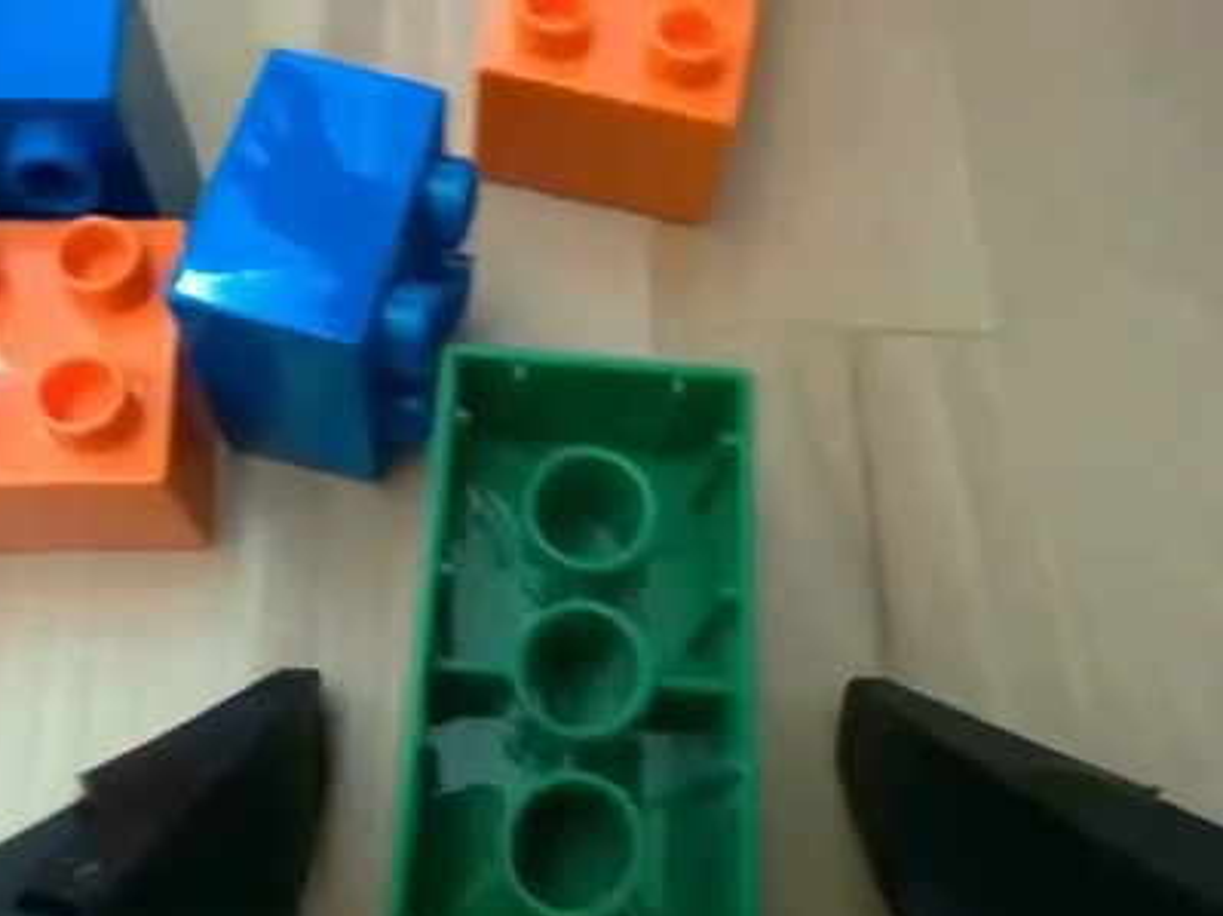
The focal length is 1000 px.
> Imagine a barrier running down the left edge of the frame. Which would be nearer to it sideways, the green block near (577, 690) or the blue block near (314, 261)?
the blue block
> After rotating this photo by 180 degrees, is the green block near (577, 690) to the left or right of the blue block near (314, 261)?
left
